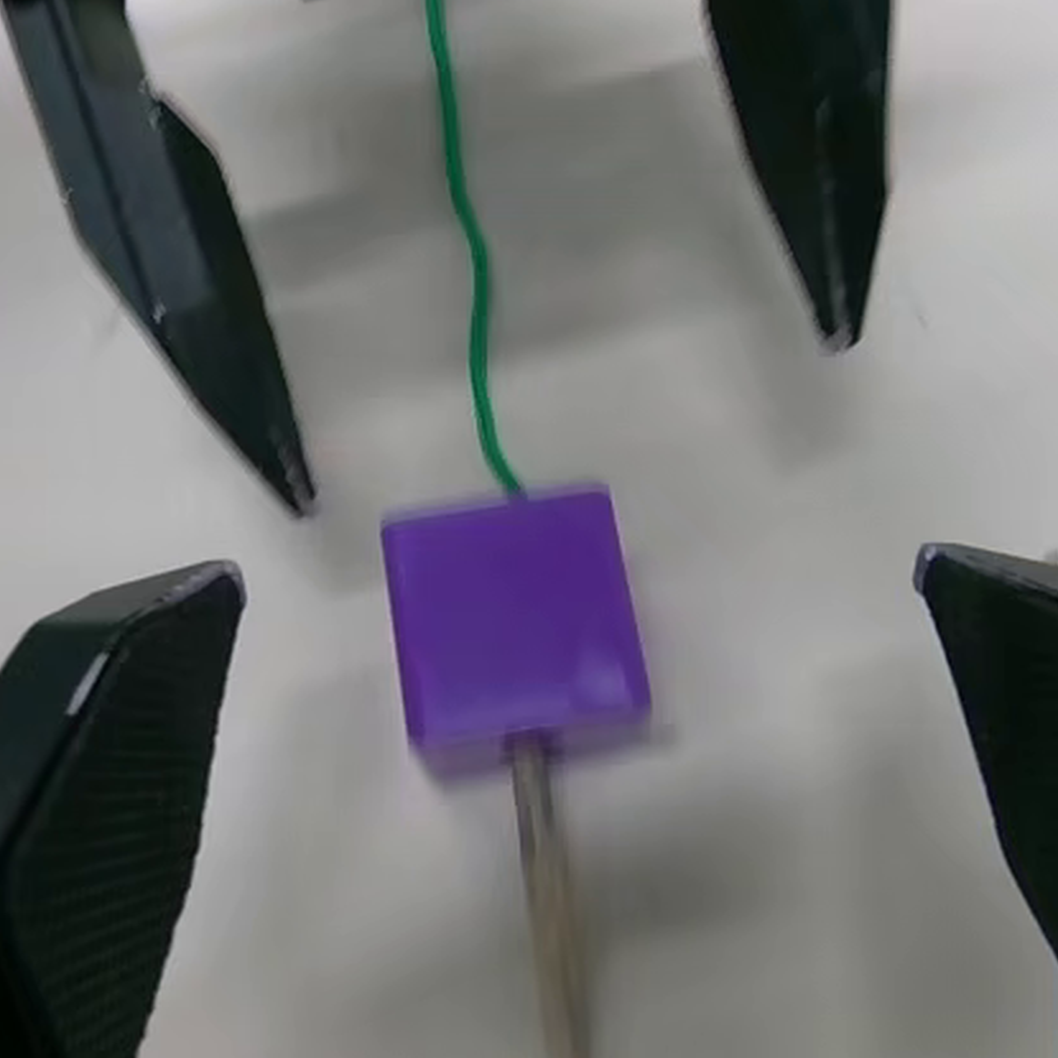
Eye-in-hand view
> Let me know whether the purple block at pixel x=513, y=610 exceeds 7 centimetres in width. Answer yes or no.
No.
